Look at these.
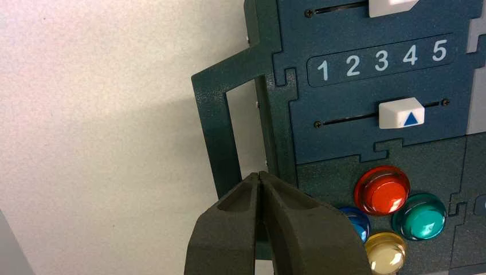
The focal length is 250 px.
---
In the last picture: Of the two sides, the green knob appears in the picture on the right.
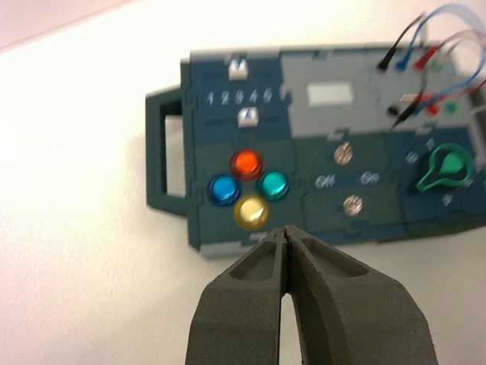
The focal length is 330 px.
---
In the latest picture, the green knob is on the right.
